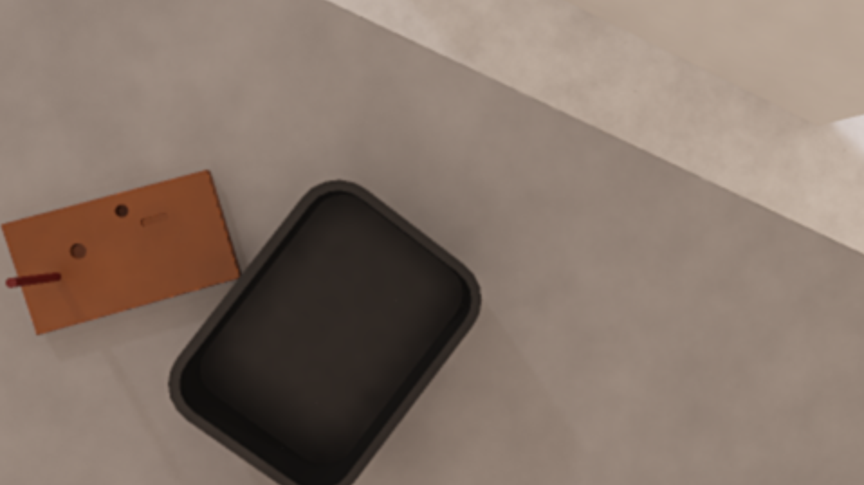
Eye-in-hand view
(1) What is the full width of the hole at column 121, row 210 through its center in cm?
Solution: ~0.8 centimetres
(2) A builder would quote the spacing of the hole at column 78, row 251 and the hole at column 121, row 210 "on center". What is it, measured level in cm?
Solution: ~3.6 centimetres
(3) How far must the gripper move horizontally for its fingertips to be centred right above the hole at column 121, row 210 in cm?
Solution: ~19.0 centimetres
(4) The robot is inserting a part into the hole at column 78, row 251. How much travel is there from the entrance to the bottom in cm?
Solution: ~0.5 centimetres
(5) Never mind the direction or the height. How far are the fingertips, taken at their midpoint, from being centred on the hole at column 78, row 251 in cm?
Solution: ~20.7 centimetres
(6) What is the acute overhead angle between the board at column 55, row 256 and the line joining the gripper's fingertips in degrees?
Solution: ~16 deg
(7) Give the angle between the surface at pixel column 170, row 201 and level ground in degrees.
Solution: ~0 deg
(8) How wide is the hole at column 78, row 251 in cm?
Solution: ~1.0 centimetres
